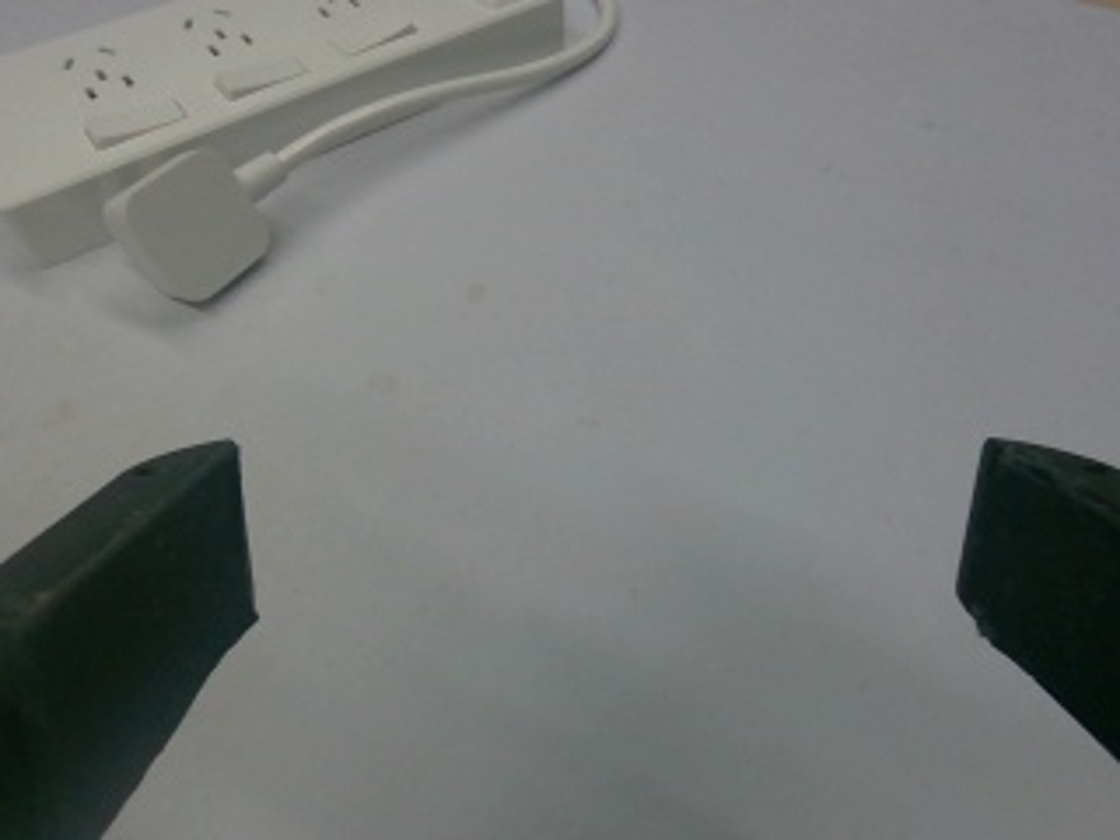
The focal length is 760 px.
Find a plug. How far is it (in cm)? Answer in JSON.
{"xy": [190, 225], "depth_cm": 22.0}
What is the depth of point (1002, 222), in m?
0.252
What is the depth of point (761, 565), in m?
0.183
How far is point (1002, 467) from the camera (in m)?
0.084
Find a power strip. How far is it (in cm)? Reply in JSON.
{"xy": [218, 75], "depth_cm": 25.9}
